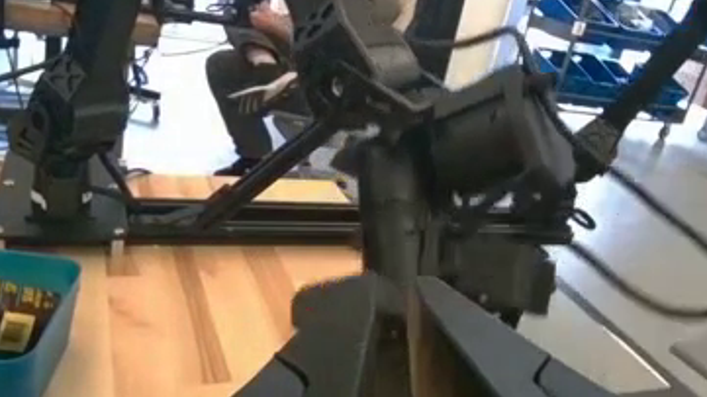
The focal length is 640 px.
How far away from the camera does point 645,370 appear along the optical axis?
2365mm

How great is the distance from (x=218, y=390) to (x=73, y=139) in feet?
0.862

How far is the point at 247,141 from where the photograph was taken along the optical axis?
2.339m

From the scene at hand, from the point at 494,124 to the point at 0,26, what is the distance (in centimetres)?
168.6

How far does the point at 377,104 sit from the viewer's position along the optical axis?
0.381 meters

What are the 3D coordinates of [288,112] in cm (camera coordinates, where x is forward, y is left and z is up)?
(230.3, 23.6, 31.3)

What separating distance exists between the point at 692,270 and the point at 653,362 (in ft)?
3.201

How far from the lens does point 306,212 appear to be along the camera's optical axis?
2.504 ft

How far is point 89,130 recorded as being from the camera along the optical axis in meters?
0.573

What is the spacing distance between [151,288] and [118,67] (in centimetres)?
20.4

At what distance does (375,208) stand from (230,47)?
2161 millimetres

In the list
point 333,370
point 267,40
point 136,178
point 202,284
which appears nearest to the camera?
point 333,370

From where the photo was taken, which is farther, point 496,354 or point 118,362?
point 118,362

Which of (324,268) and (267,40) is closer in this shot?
(324,268)

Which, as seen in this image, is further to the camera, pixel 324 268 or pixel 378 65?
pixel 324 268

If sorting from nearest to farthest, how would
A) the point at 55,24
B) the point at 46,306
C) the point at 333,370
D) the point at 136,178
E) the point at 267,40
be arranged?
the point at 333,370
the point at 46,306
the point at 136,178
the point at 55,24
the point at 267,40

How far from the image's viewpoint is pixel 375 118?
0.384 meters

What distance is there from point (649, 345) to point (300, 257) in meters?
2.266

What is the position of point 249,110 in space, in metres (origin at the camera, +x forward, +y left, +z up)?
(2.207, 0.363, 0.307)

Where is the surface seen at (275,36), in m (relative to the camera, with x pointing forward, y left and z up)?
(2.227, 0.277, 0.572)

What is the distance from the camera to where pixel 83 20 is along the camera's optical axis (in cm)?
52.2

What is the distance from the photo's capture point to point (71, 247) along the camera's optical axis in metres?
0.623

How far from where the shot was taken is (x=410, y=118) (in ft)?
1.245
